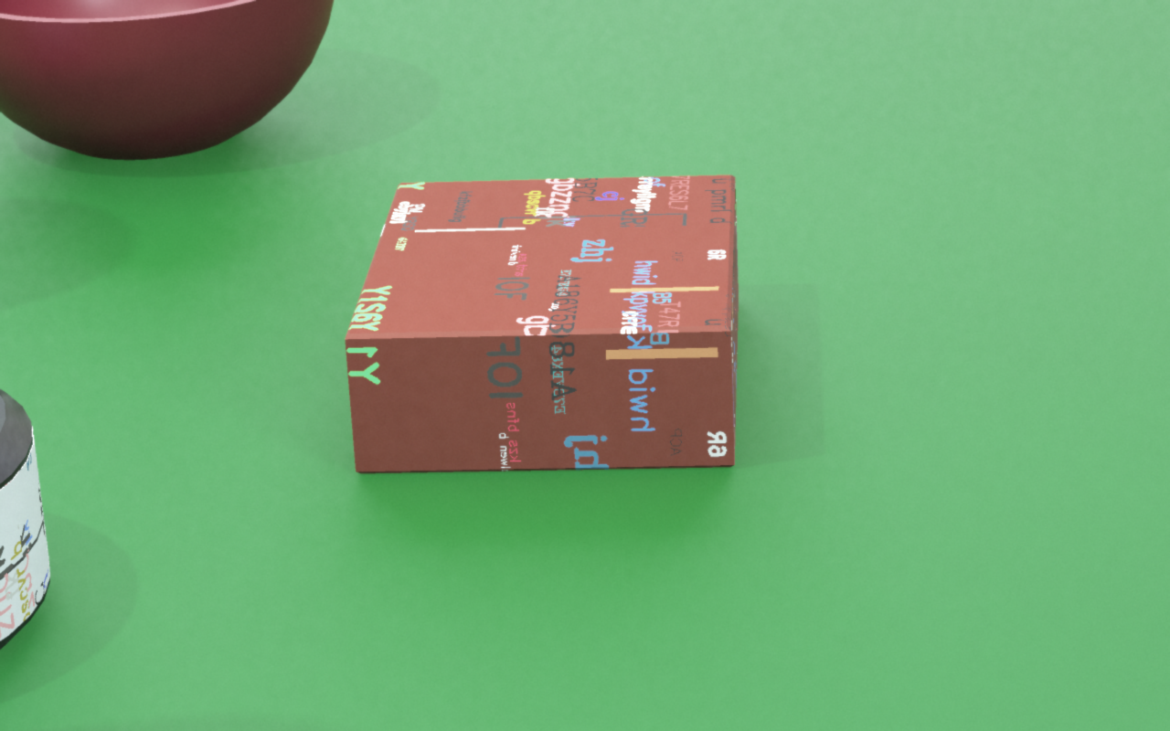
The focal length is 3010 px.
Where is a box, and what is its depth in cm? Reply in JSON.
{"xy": [548, 327], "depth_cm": 55.2}
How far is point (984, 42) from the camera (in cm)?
80.8
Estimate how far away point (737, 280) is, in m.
0.62
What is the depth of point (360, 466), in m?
0.56
